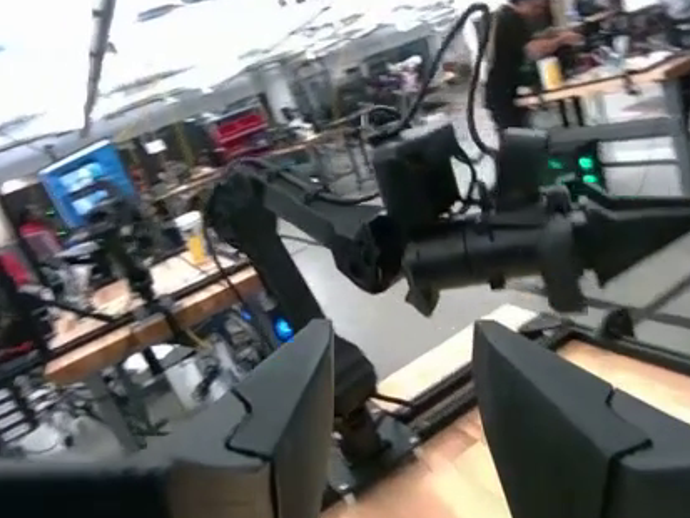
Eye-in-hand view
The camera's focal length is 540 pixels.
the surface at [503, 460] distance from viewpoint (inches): 4
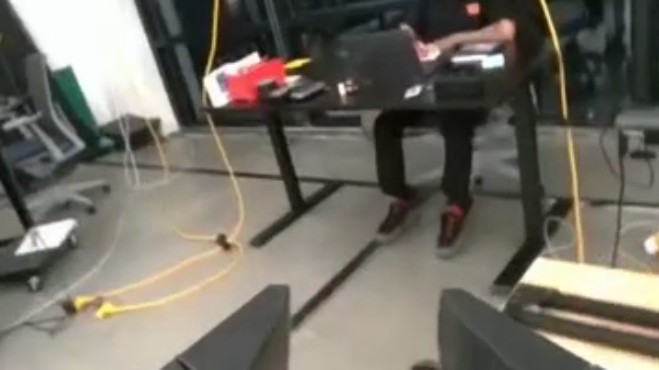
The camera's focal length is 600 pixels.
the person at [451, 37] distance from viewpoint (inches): 106
